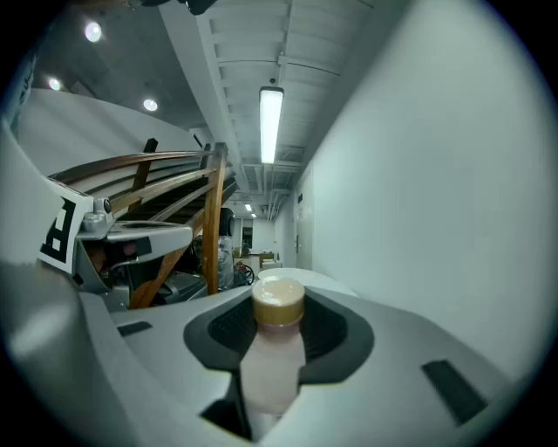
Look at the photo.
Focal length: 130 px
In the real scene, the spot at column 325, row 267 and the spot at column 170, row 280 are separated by 119.5 cm, point to point.
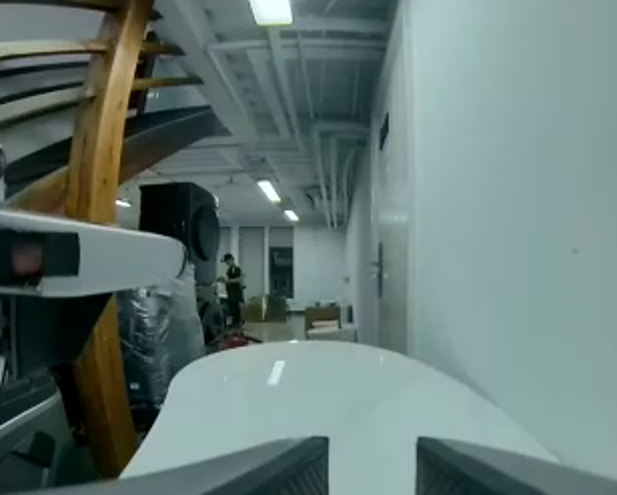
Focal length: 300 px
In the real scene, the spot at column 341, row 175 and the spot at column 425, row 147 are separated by 226.2 cm, point to point.
